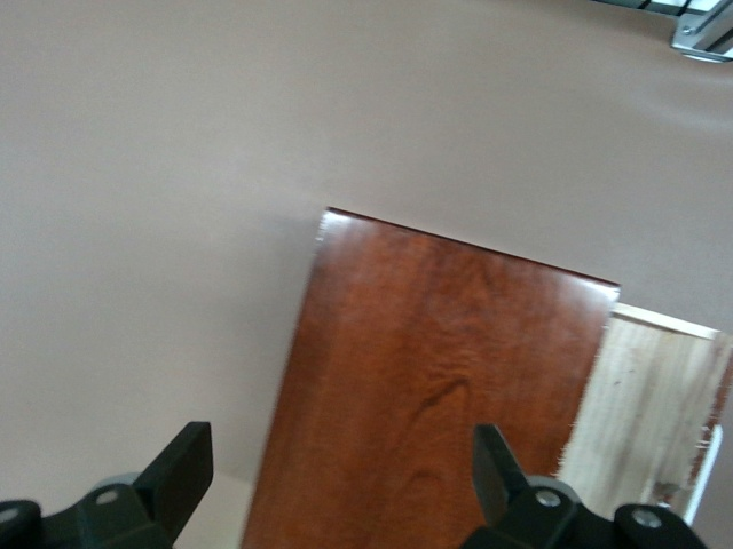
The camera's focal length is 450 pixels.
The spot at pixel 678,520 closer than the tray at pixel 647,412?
Yes.

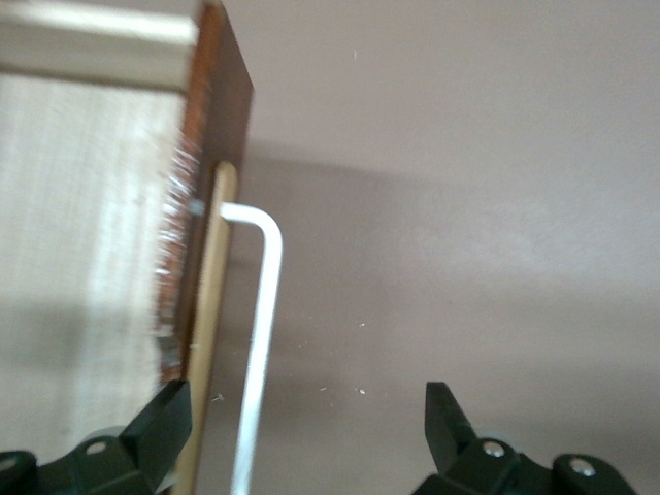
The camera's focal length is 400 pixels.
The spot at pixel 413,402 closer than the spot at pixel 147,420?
No.

